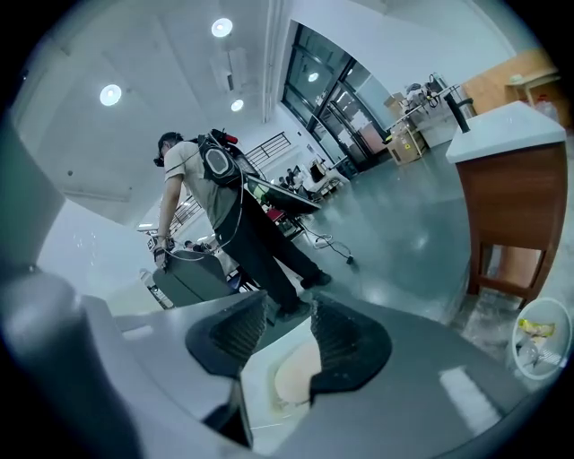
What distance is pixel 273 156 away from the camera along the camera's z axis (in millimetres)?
5820

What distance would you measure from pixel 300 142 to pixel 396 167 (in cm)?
432.1

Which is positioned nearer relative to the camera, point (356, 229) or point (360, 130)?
point (356, 229)

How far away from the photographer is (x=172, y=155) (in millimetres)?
549

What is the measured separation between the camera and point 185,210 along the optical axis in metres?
5.44

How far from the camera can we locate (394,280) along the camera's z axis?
0.62 meters

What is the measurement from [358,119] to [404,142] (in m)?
1.98

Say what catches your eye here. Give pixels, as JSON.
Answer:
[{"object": "soap", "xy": [296, 377]}]

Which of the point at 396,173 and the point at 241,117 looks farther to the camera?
the point at 241,117

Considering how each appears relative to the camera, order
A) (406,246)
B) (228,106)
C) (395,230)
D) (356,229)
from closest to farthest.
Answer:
(406,246), (395,230), (356,229), (228,106)

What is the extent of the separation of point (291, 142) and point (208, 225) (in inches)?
214.02

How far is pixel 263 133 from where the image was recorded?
571.6cm

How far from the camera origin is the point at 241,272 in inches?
42.89

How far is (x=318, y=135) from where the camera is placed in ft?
15.14

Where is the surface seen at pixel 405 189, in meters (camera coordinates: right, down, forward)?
(1.371, -0.423, 1.290)

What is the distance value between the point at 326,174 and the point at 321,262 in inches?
165.97

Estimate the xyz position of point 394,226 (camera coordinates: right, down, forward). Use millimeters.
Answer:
(890, 11, 993)

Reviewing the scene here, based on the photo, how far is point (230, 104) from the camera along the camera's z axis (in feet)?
14.17
